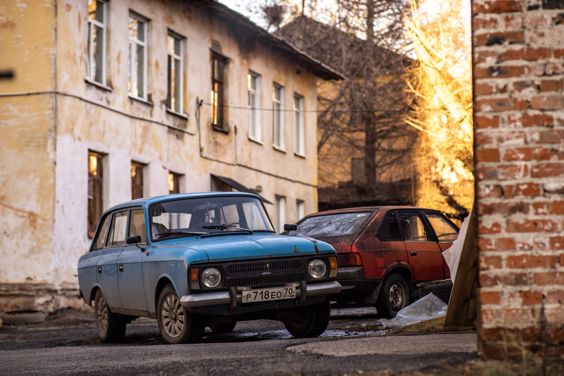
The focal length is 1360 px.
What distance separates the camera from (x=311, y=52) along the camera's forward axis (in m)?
63.3

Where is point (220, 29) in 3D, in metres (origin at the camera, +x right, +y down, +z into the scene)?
(-1.94, -4.97, 42.54)

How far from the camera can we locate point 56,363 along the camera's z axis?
12000 mm

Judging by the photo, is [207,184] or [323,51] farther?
[323,51]

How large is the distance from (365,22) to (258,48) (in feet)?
55.4

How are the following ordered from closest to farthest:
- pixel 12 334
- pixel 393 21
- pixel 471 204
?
1. pixel 12 334
2. pixel 471 204
3. pixel 393 21

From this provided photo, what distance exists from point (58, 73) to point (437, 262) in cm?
1184

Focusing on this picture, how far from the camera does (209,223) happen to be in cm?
1556

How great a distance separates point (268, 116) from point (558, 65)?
40357mm

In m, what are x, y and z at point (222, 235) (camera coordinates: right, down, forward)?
(-0.67, 0.53, 15.35)

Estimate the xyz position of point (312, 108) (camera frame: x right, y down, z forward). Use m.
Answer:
(1.25, -3.21, 55.00)

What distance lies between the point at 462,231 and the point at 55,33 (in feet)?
56.6

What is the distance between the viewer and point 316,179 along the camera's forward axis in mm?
55001

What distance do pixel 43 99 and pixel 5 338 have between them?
8903 mm

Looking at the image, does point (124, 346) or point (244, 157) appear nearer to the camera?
point (124, 346)

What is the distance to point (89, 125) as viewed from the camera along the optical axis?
30.6m

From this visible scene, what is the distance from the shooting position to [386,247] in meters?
18.7

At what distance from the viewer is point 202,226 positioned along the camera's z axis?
15479 mm

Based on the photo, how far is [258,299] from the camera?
13.7 meters

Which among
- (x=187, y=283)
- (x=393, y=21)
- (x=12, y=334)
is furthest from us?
(x=393, y=21)

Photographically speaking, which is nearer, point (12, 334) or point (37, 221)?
point (12, 334)

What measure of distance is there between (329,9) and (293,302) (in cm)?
4984

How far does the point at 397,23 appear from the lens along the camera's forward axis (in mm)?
61687
